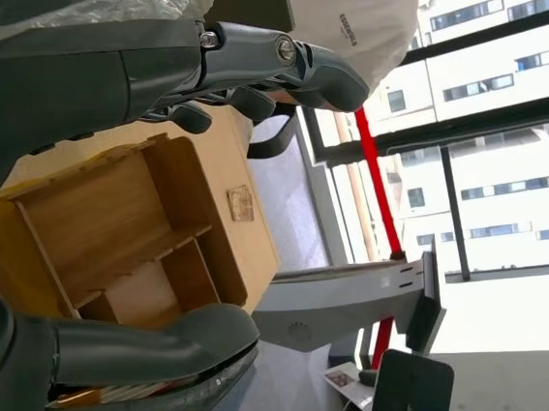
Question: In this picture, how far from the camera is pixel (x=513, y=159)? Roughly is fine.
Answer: 2.9 m

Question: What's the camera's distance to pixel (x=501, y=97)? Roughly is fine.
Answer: 2.6 m

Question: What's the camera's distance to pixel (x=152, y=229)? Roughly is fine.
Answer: 0.4 m

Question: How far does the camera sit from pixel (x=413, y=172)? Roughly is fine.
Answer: 3.0 m

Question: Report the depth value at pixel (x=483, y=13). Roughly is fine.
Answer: 2.5 m

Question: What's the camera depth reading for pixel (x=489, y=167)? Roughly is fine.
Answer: 2.9 m

